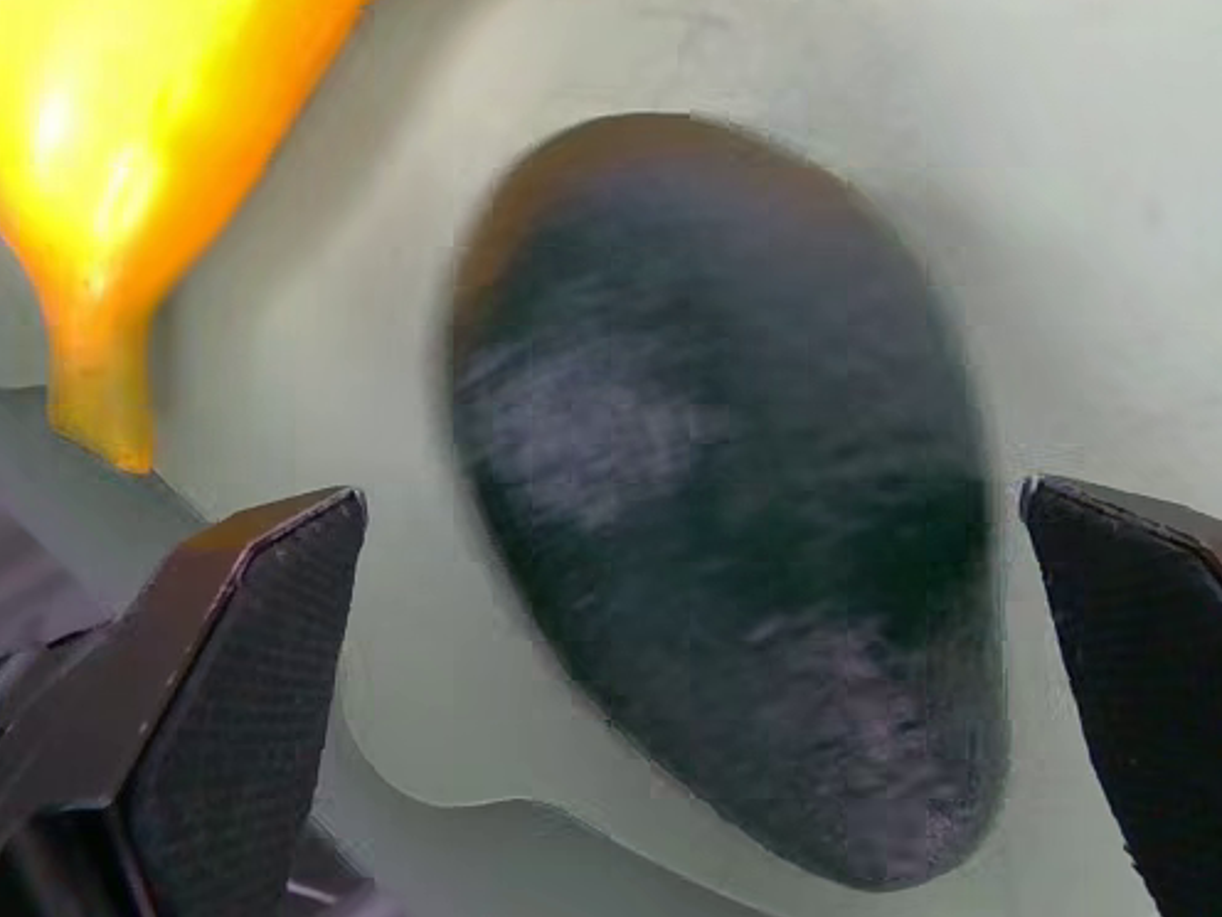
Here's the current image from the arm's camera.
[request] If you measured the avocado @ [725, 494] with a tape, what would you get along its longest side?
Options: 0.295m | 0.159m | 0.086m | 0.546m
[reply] 0.086m
